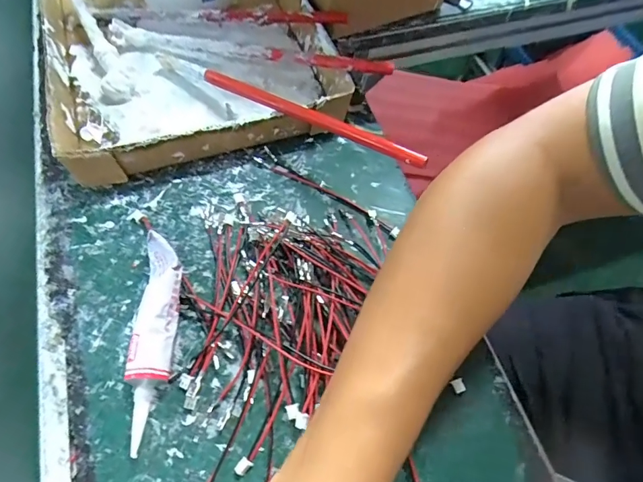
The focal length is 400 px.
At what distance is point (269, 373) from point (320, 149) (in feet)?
0.632

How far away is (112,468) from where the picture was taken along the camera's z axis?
0.232 meters

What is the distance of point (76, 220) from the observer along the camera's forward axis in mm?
306

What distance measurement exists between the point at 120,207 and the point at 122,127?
0.080 meters

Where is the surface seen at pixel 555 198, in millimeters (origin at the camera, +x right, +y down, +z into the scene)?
(127, -23, 218)

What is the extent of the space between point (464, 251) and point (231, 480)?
18.5cm

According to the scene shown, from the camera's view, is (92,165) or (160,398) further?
(92,165)

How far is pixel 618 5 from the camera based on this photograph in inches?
19.34

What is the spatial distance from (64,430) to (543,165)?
1.029 feet

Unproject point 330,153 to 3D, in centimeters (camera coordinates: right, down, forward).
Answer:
(0.8, -7.6, 34.8)

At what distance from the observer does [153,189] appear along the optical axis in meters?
0.323

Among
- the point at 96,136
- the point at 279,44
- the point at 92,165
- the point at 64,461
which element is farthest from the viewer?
the point at 279,44

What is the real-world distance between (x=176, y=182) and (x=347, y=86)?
0.168 meters

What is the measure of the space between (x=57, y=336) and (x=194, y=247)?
0.105 metres

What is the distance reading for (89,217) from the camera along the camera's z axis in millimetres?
307

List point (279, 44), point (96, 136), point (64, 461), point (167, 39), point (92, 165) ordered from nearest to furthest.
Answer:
point (64, 461) < point (92, 165) < point (96, 136) < point (167, 39) < point (279, 44)

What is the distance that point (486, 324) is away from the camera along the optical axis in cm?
20.1

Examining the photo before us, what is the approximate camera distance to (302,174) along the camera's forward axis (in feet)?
1.111

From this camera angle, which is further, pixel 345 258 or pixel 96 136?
pixel 96 136

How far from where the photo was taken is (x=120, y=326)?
270 mm

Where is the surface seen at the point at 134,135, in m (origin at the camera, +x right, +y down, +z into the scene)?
(-0.160, -0.090, 0.344)

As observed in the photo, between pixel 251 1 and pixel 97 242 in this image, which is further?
pixel 251 1

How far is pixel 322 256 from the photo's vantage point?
0.283 metres
